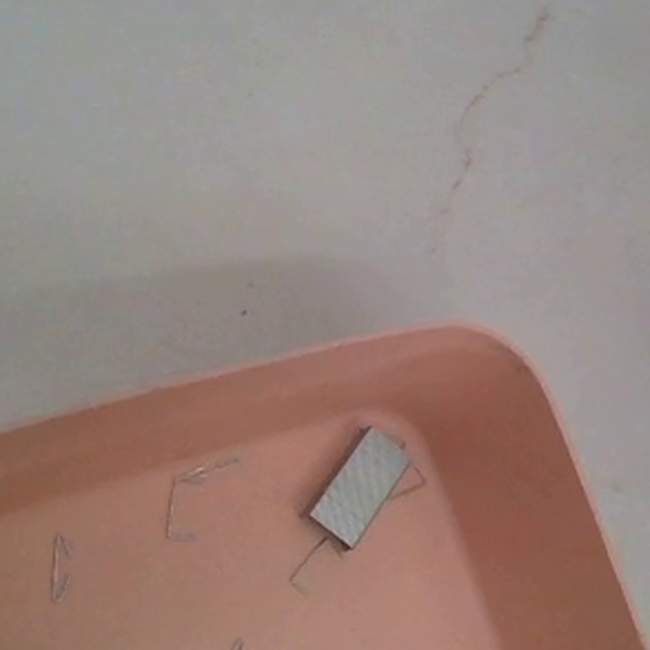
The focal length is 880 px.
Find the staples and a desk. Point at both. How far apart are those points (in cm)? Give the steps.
Staples: pixel (360, 486), depth: about 19.2 cm
Desk: pixel (191, 69), depth: about 20.6 cm
Offset across the image: about 10.5 cm
Depth offset = 20.6 - 19.2 = 1.4 cm
Straight-line distance = sqrt(offset across the image^2 + depth offset^2) = sqrt(10.5^2 + 1.4^2) = 10.6 cm
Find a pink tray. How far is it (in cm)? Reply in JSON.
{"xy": [531, 460], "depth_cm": 18.3}
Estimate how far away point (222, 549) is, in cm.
17.9
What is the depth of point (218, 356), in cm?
19.1
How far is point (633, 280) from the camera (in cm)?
25.7
